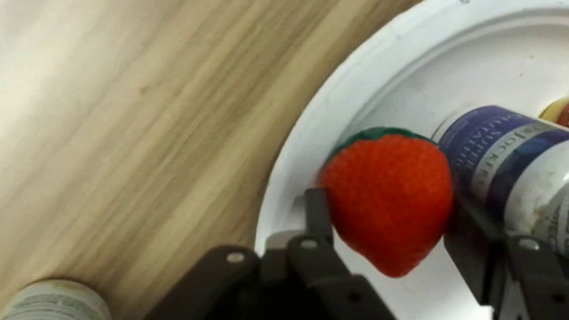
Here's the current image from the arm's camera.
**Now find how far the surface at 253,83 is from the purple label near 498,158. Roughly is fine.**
90 mm.

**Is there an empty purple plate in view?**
No.

